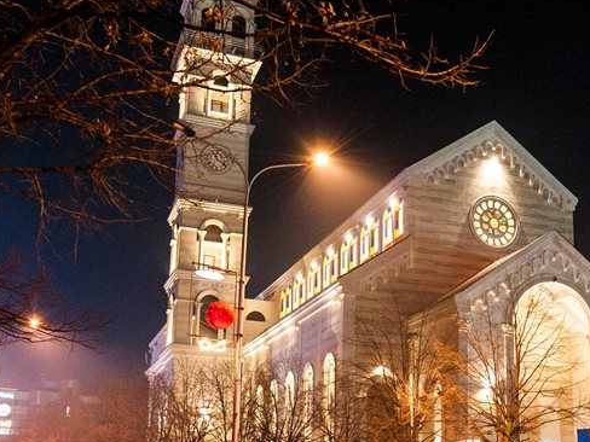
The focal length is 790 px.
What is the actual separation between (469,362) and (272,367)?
113 feet

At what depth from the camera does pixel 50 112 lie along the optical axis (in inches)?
282

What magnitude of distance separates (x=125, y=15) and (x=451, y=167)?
53388 millimetres

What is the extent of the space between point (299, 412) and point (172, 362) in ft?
87.0

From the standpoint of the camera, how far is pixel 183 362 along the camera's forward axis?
7798cm

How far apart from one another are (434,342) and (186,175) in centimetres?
3510

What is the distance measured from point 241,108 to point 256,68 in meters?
0.54

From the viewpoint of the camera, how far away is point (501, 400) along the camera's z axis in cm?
3153

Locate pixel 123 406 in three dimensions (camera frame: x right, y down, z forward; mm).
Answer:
(-16357, 18191, 78023)

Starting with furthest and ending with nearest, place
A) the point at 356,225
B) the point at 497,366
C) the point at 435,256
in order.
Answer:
the point at 356,225 > the point at 435,256 > the point at 497,366

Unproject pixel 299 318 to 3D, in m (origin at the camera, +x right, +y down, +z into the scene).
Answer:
(0.47, 8.10, 65.12)

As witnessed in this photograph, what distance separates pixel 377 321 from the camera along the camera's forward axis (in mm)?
53598

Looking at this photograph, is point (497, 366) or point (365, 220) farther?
point (365, 220)

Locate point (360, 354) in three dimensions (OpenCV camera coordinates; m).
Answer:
(4.56, 9.19, 53.33)

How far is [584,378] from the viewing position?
47816 mm

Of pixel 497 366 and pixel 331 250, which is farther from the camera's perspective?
pixel 331 250

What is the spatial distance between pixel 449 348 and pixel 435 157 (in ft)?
68.8

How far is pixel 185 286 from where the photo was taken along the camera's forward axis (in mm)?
81444

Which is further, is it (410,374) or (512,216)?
(512,216)

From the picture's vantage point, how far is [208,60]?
20.3 feet

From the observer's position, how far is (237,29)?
21.5ft

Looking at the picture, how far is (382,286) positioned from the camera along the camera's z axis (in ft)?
184

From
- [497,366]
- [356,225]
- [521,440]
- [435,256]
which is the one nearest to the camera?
[497,366]
